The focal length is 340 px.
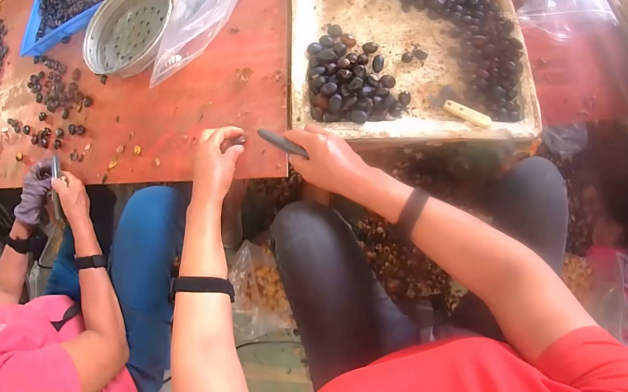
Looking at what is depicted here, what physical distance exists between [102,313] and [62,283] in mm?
528

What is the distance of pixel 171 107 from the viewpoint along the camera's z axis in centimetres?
58.4

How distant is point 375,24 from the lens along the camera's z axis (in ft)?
1.82

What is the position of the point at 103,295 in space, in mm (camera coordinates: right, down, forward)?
(-362, 178, 479)

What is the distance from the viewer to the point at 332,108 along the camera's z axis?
20.41 inches

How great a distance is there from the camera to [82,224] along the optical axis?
1.665ft

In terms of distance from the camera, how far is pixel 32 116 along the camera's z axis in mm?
645

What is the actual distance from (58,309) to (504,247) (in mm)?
744

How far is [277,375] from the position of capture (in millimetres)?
932

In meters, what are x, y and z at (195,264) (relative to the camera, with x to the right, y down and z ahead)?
(-0.161, 0.096, 0.433)

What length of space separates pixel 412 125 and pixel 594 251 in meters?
0.83

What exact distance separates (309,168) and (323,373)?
0.32 m

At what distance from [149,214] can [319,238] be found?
286 mm

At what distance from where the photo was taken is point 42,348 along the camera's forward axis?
36.1 centimetres

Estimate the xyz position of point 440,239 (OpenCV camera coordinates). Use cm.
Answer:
(14.4, 5.0, 36.0)

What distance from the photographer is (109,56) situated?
0.60 m

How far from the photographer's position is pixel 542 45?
21.20 inches
